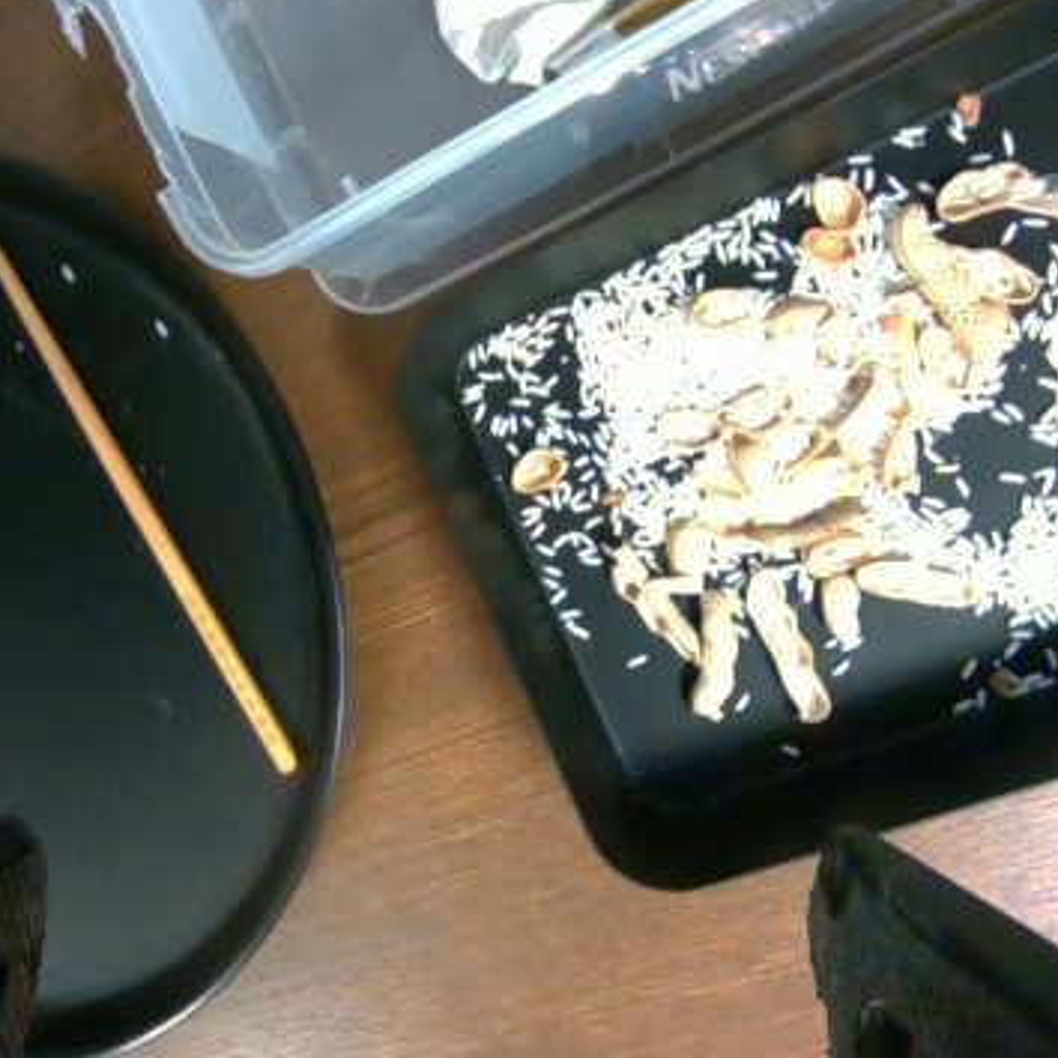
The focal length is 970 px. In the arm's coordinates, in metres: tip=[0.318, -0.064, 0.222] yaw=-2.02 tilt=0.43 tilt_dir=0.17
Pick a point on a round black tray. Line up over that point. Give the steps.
Round black tray: at (103, 733)
Going straight down, the gripper lands at: (606, 570)
Error right in the picture: about -0.189 m
Error up in the picture: about -0.071 m
Picture right, in the arm's axes = (cos(yaw), sin(yaw)) = (cos(-2.02), sin(-2.02)) = (-0.434, -0.901)
Picture up, in the arm's axes = (-sin(yaw), cos(yaw)) = (0.901, -0.434)
Move = error right * picture right + error up * picture up = -0.189 * (-0.434, -0.901) + (-0.071) * (0.901, -0.434) = (0.018, 0.201) m
Target = tip + move = (0.318, -0.064) + (0.018, 0.201) = (0.336, 0.137) m
Distance to move = sqrt(0.018^2 + 0.201^2) = 0.202 m
Lined up before the move (within 0.02 m)? 0.202 >= 0.02, so no
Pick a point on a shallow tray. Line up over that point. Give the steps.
Shallow tray: at (706, 799)
Going straight down, the gripper lands at: (606, 570)
Error right in the picture: about 0.033 m
Error up in the picture: about -0.074 m
Picture right, in the arm's axes = (cos(yaw), sin(yaw)) = (cos(-2.02), sin(-2.02)) = (-0.434, -0.901)
Picture up, in the arm's axes = (-sin(yaw), cos(yaw)) = (0.901, -0.434)
Move = error right * picture right + error up * picture up = 0.033 * (-0.434, -0.901) + (-0.074) * (0.901, -0.434) = (-0.081, 0.002) m
Target = tip + move = (0.318, -0.064) + (-0.081, 0.002) = (0.237, -0.062) m
Distance to move = sqrt((-0.081)^2 + 0.002^2) = 0.081 m
Lined up before the move (within 0.02 m)? 0.081 >= 0.02, so no
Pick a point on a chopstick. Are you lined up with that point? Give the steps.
Chopstick: at (234, 670)
Going straight down, the gripper lands at: (606, 570)
Error right in the picture: about -0.130 m
Error up in the picture: about -0.041 m
Picture right, in the arm's axes = (cos(yaw), sin(yaw)) = (cos(-2.02), sin(-2.02)) = (-0.434, -0.901)
Picture up, in the arm's axes = (-sin(yaw), cos(yaw)) = (0.901, -0.434)
Move = error right * picture right + error up * picture up = -0.130 * (-0.434, -0.901) + (-0.041) * (0.901, -0.434) = (0.019, 0.135) m
Target = tip + move = (0.318, -0.064) + (0.019, 0.135) = (0.337, 0.071) m
Distance to move = sqrt(0.019^2 + 0.135^2) = 0.136 m
Lined up (within 0.02 m)? 0.136 >= 0.02, so no
